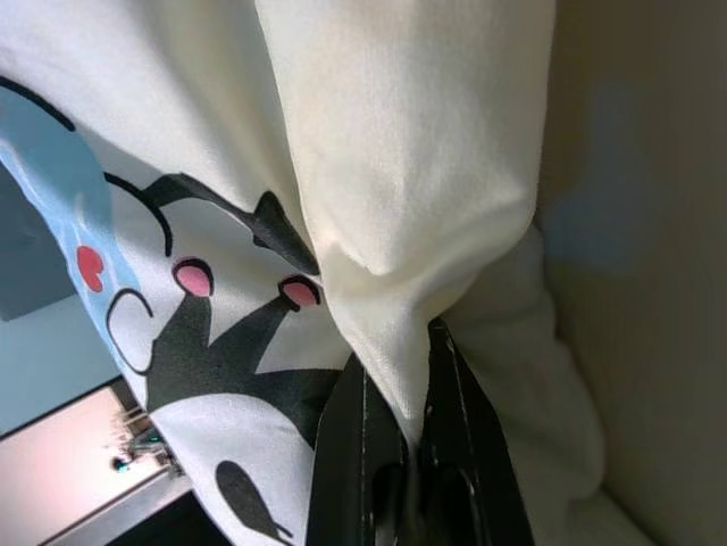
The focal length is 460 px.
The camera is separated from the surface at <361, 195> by 6.5 centimeters.
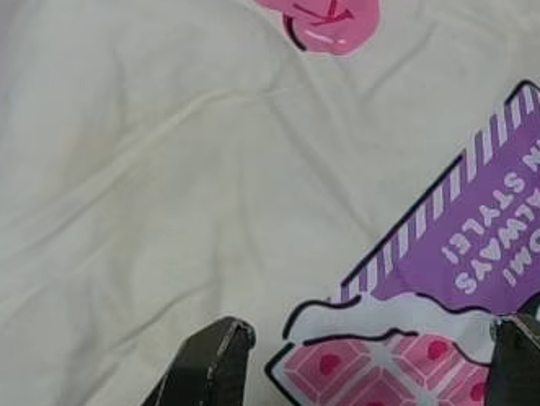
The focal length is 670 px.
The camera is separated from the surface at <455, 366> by 28.0 centimeters.
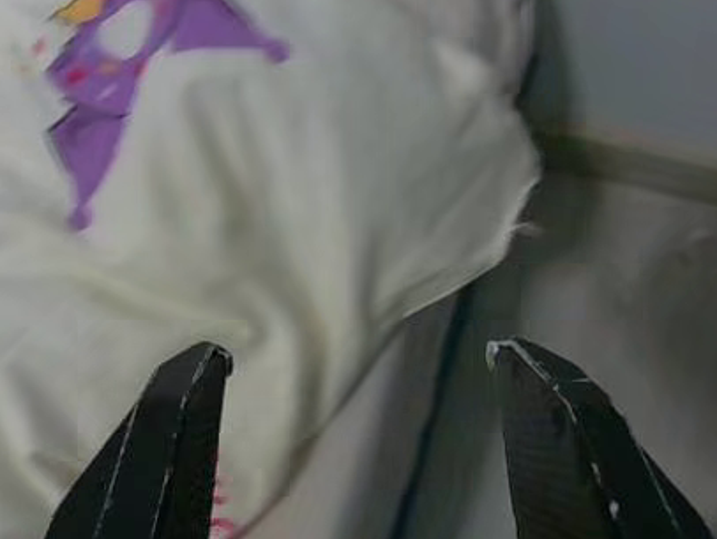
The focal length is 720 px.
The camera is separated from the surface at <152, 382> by 9.3 centimeters.
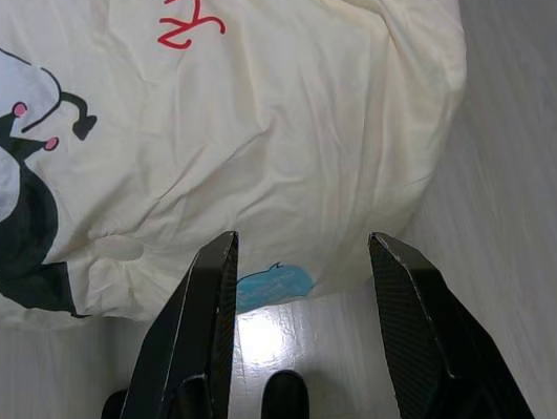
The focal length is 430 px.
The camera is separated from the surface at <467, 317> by 8.0 centimeters.
